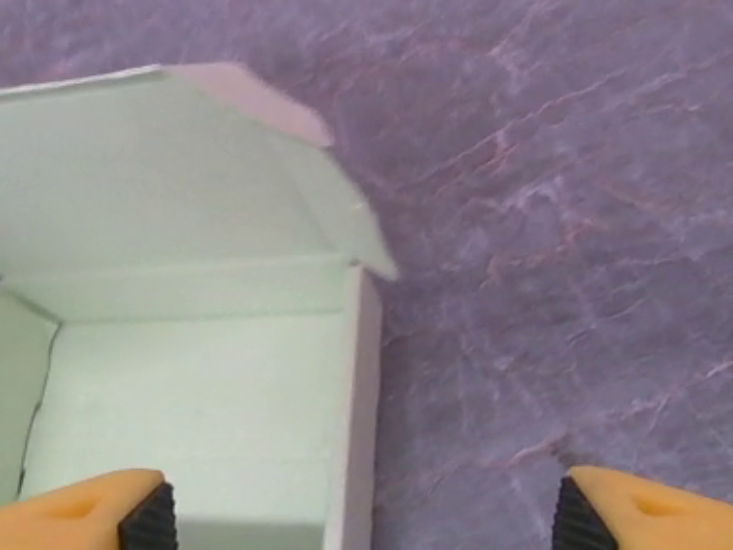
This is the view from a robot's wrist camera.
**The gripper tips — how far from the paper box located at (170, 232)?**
Roughly 0.173 m

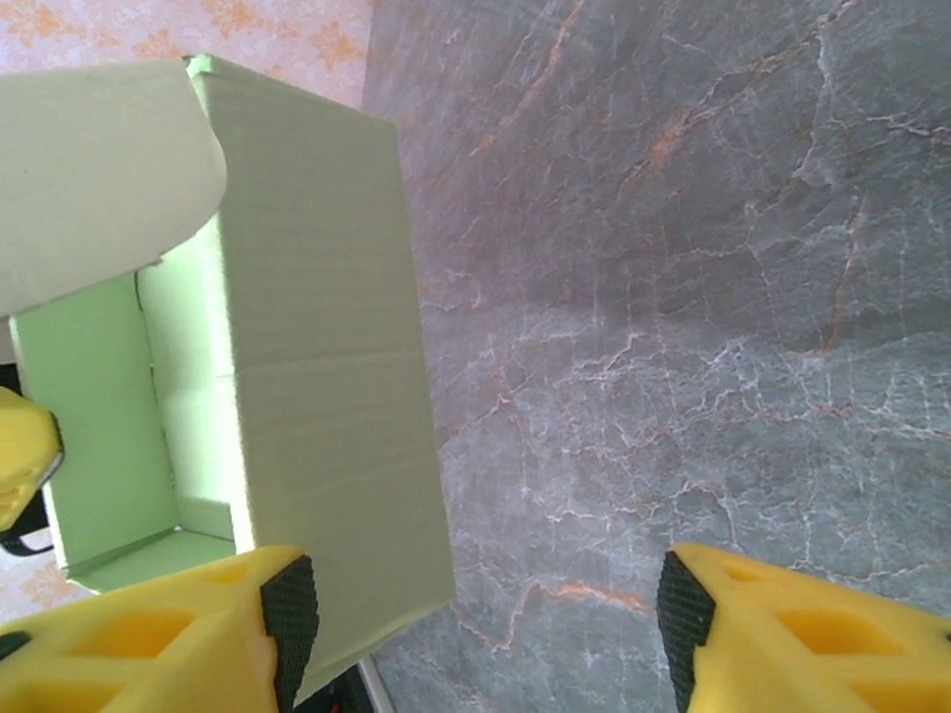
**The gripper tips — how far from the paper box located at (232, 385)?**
Roughly 0.052 m

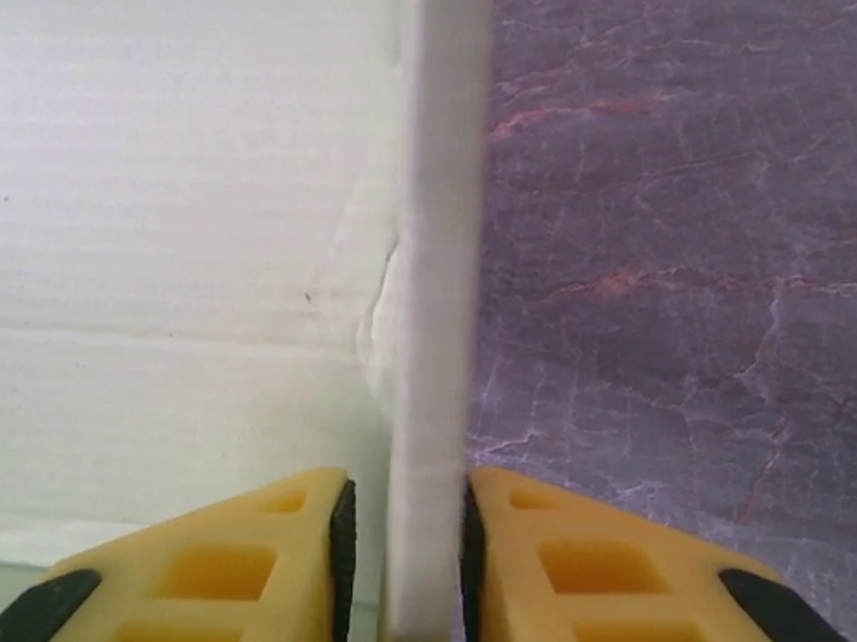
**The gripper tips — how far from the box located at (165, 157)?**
Roughly 0.106 m

